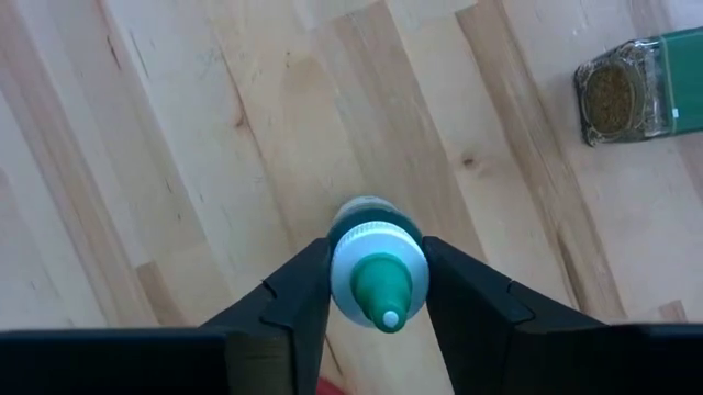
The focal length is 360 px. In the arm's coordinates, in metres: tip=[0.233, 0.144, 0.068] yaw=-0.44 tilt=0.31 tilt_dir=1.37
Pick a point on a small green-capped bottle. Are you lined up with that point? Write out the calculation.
Small green-capped bottle: at (377, 273)
Spot straight below the gripper: (383, 257)
Gap right in the picture ~ -0.001 m
Gap up in the picture ~ 0.000 m
Picture right, in the arm's axes = (cos(yaw), sin(yaw)) = (cos(-0.44), sin(-0.44)) = (0.905, -0.426)
Picture up, in the arm's axes = (-sin(yaw), cos(yaw)) = (0.426, 0.905)
Move = gap right * picture right + gap up * picture up = -0.001 * (0.905, -0.426) + 0.000 * (0.426, 0.905) = (-0.001, 0.000) m
Target = tip + move = (0.233, 0.144) + (-0.001, 0.000) = (0.232, 0.144) m
Distance to move = sqrt((-0.001)**2 + 0.000**2) = 0.001 m
Lined up (within 0.02 m)? 0.001 < 0.02, so yes
